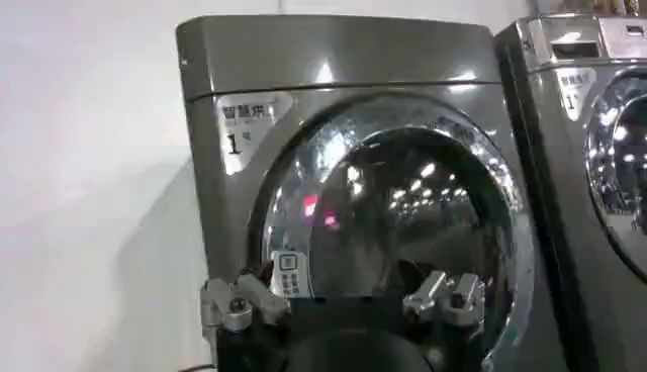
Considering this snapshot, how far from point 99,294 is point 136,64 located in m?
0.816

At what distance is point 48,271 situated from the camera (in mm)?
1012

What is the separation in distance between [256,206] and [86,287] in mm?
872

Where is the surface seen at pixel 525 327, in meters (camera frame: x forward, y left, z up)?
(0.608, -0.368, -0.251)

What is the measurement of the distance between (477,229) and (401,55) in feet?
1.253

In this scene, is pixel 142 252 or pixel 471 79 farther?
pixel 142 252

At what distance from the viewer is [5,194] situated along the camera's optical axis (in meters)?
1.019

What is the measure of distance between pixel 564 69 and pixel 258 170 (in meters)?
0.765

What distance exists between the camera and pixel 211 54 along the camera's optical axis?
1.745ft

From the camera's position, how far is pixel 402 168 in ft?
2.112

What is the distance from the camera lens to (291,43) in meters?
0.579

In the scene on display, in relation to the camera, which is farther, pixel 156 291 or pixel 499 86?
pixel 156 291

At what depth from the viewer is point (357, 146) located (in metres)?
0.569

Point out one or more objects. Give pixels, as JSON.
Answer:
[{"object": "dryer door", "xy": [395, 222]}]

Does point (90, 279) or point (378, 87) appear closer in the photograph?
point (378, 87)

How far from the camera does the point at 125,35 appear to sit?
123.1cm

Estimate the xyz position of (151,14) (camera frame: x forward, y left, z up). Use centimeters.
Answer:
(127.7, 66.9, 67.8)

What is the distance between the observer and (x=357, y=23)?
63.1 centimetres
